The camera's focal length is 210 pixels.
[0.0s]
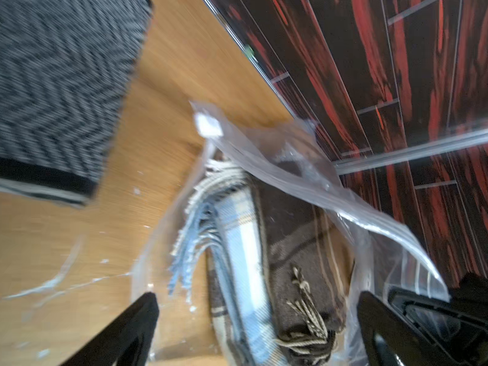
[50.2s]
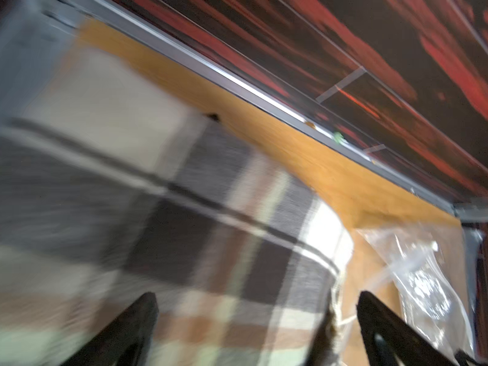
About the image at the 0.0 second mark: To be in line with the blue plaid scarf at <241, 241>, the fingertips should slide 0.009 m left.
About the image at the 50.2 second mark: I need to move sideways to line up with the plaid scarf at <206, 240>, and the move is 0.031 m left.
